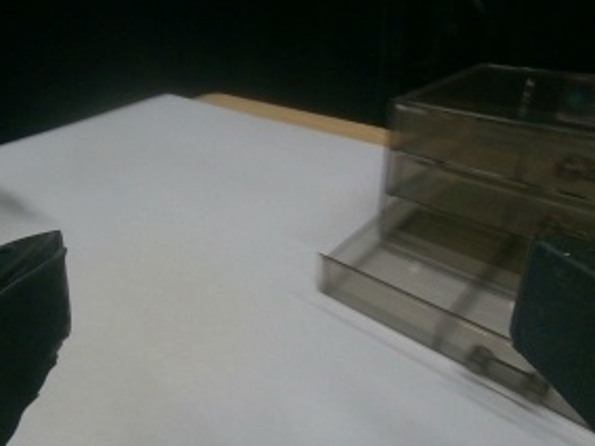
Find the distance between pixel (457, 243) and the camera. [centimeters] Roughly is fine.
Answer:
Roughly 32 cm from the viewpoint.
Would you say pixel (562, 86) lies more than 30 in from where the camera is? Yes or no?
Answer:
no
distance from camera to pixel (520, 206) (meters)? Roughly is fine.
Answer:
I'd estimate 0.27 m.
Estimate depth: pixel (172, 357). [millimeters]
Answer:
It's about 251 mm away.
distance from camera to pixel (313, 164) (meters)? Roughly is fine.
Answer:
About 0.47 m from the camera.
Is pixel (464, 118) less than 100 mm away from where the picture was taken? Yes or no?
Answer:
no
